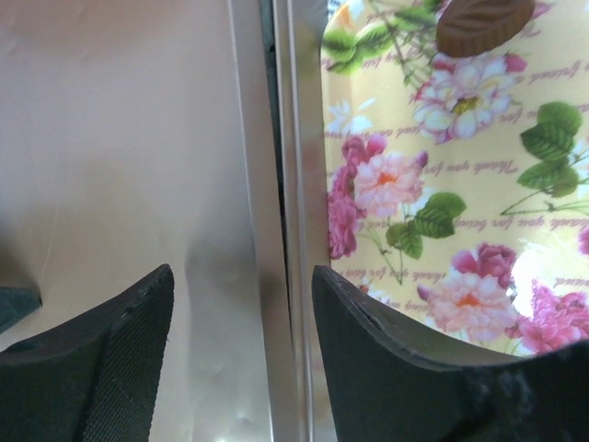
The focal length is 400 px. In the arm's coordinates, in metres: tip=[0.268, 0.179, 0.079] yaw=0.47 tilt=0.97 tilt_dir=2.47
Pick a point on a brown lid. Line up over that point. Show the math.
Brown lid: pixel (479, 23)
Spot straight below the gripper: (278, 265)
Offset right in the image: about 0.074 m
Offset up in the image: about 0.101 m
Image right, in the arm's axes = (cos(yaw), sin(yaw)) = (cos(0.47), sin(0.47)) = (0.892, 0.453)
Image up, in the arm's axes = (-sin(yaw), cos(yaw)) = (-0.453, 0.892)
Move = offset right * image right + offset up * image up = 0.074 * (0.892, 0.453) + 0.101 * (-0.453, 0.892) = (0.020, 0.124) m
Target = tip + move = (0.268, 0.179) + (0.020, 0.124) = (0.288, 0.303) m
Length of the move = sqrt(0.020^2 + 0.124^2) = 0.126 m
Lined up before the move (within 0.02 m)? 0.126 >= 0.02, so no
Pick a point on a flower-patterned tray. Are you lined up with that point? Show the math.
Flower-patterned tray: pixel (479, 143)
Spot straight below the gripper: (278, 265)
Offset right in the image: about 0.075 m
Offset up in the image: about 0.053 m
Image right, in the arm's axes = (cos(yaw), sin(yaw)) = (cos(0.47), sin(0.47)) = (0.892, 0.453)
Image up, in the arm's axes = (-sin(yaw), cos(yaw)) = (-0.453, 0.892)
Move = offset right * image right + offset up * image up = 0.075 * (0.892, 0.453) + 0.053 * (-0.453, 0.892) = (0.043, 0.081) m
Target = tip + move = (0.268, 0.179) + (0.043, 0.081) = (0.311, 0.260) m
Length of the move = sqrt(0.043^2 + 0.081^2) = 0.092 m
Lined up (within 0.02 m)? 0.092 >= 0.02, so no
